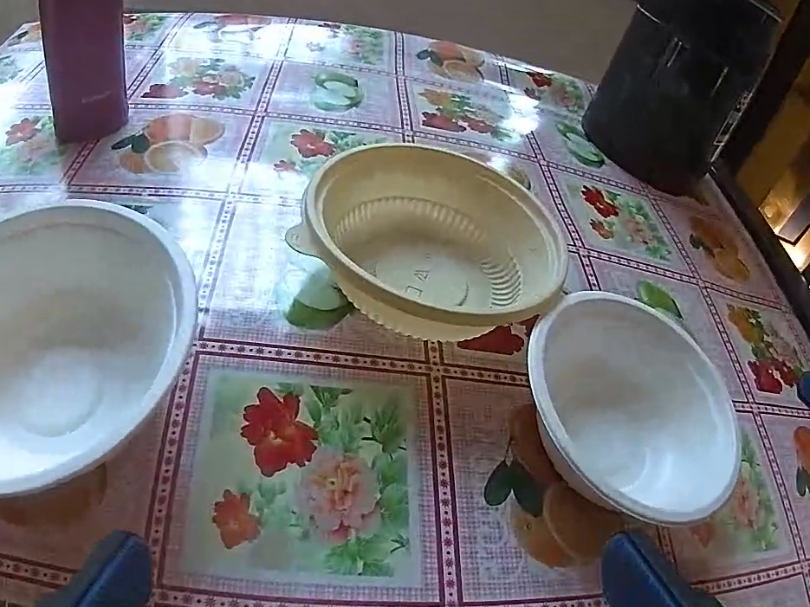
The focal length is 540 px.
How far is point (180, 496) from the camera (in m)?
0.21
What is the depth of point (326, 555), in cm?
21.2
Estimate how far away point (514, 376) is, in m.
0.28
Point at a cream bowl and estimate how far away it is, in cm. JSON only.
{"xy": [437, 243], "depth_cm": 33.0}
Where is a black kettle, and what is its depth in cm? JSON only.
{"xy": [684, 70], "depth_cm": 37.7}
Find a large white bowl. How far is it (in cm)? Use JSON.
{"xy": [39, 347], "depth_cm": 23.6}
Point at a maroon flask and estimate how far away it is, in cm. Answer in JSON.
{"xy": [82, 1], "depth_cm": 25.4}
